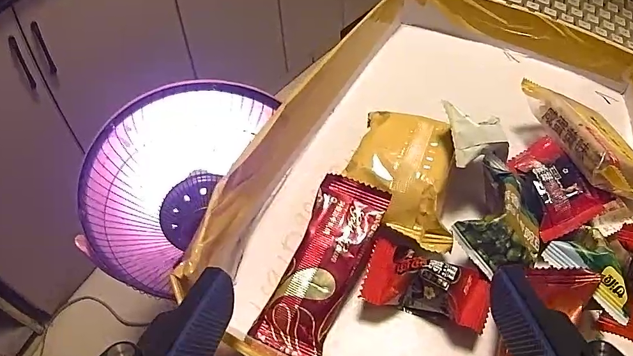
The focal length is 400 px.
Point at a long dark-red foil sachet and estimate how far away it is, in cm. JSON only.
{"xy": [322, 264], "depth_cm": 16.5}
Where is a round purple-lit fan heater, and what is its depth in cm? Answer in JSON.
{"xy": [168, 186], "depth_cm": 55.7}
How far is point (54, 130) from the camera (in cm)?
65.8
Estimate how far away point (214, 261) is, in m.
0.157
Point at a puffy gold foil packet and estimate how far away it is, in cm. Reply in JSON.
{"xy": [409, 174], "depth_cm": 18.8}
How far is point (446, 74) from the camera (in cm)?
29.6
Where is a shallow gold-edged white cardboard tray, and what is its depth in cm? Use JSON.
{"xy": [515, 27], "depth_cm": 31.3}
